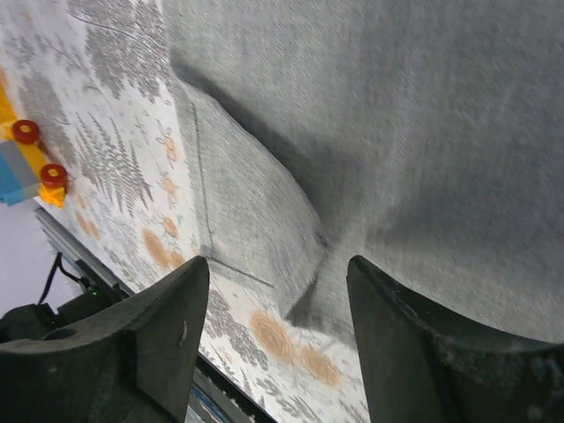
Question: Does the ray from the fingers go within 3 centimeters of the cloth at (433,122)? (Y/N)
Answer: N

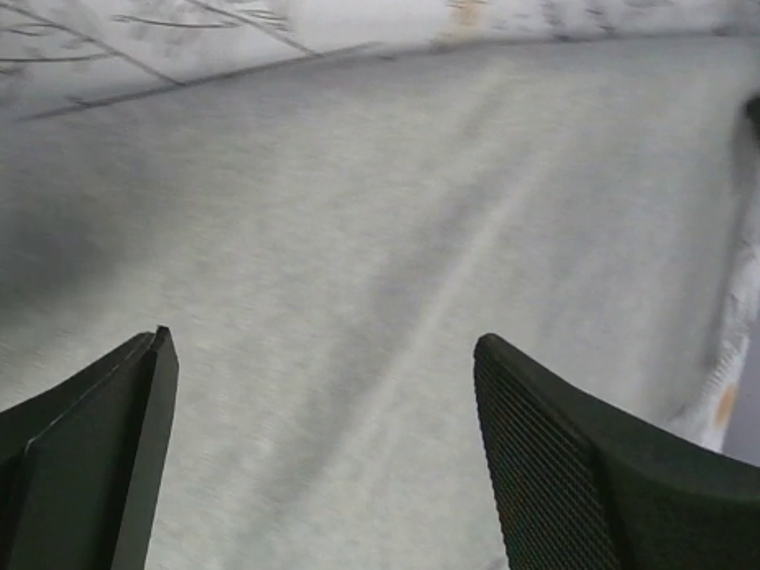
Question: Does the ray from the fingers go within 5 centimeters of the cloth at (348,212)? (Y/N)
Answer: Y

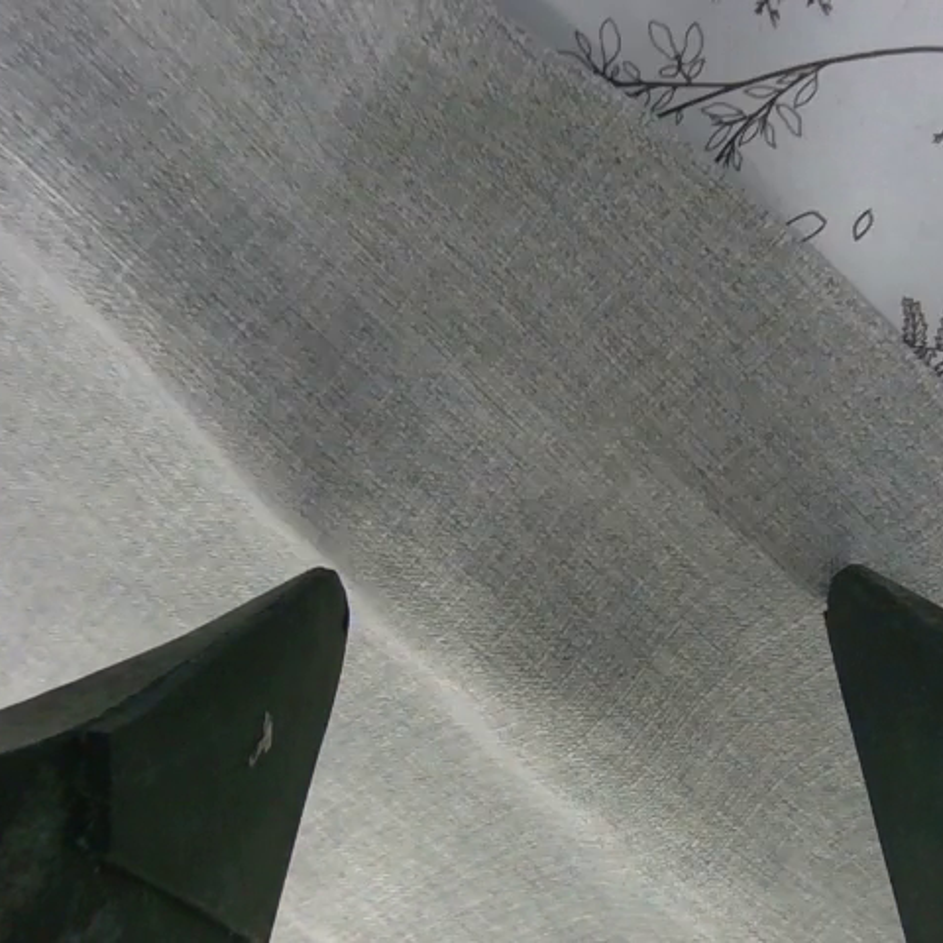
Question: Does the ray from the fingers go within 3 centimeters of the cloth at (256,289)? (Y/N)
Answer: N

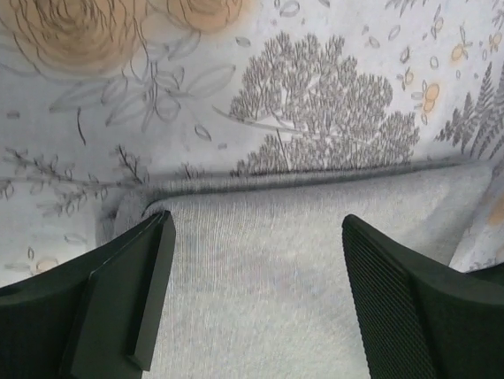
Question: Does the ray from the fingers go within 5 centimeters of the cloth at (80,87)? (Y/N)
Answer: N

